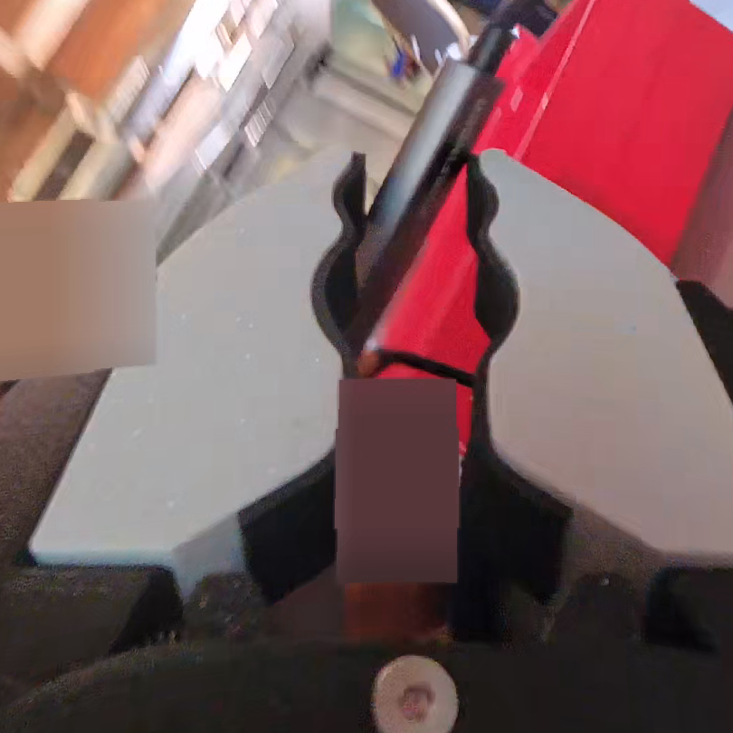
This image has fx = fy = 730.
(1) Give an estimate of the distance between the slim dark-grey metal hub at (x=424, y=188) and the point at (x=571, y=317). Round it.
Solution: Taking depth into account, the slim dark-grey metal hub at (x=424, y=188) and the point at (x=571, y=317) are 5cm apart.
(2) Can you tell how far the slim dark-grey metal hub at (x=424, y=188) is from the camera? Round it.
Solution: The distance from the camera to the slim dark-grey metal hub at (x=424, y=188) is 12cm.
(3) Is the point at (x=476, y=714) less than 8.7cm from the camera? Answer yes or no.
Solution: Yes
